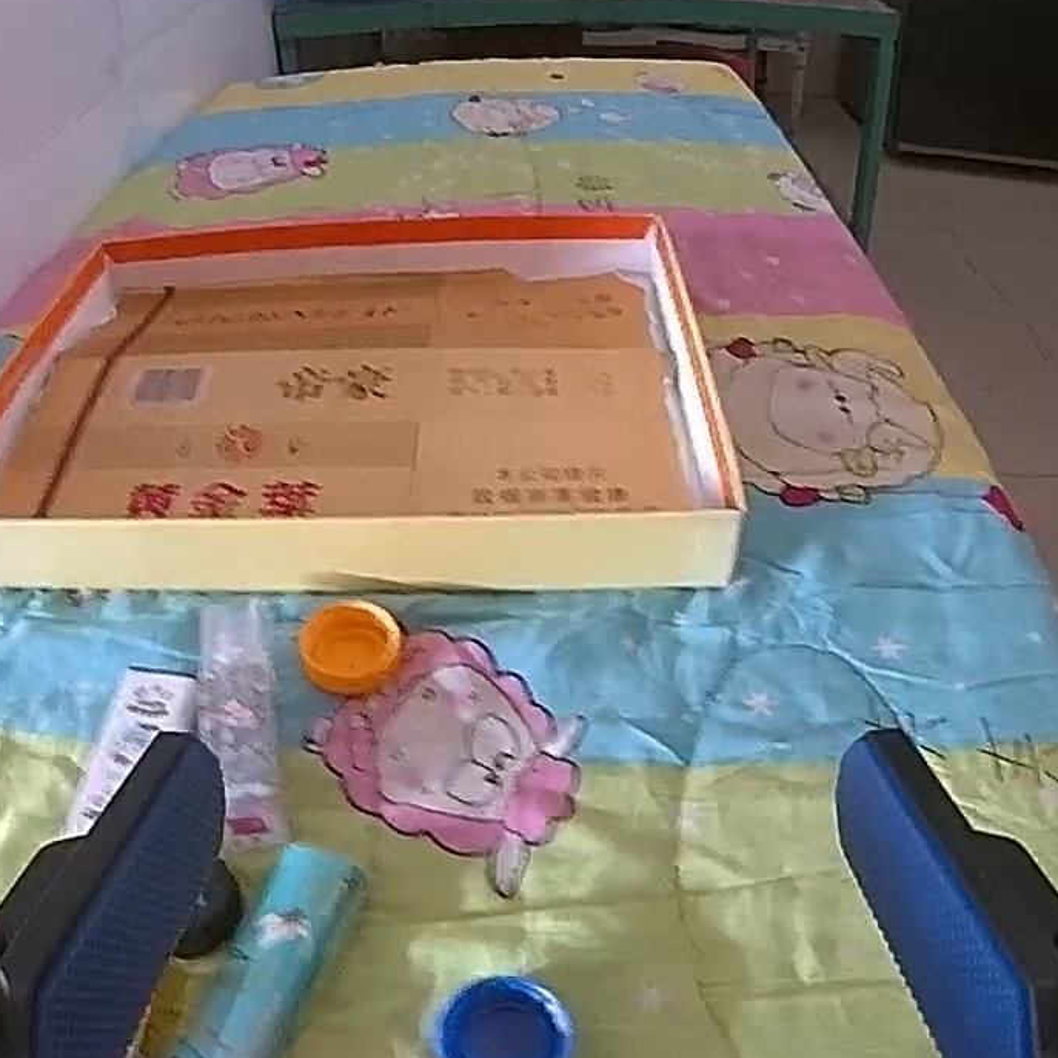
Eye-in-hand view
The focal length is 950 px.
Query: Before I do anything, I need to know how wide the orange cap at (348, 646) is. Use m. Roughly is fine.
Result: About 0.03 metres
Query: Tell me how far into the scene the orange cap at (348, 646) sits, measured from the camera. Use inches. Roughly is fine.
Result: About 11 inches
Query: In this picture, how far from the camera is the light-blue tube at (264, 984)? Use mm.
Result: About 198 millimetres
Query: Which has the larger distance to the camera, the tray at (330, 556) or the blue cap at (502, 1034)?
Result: The tray
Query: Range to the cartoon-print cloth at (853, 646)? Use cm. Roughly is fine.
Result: About 29 centimetres
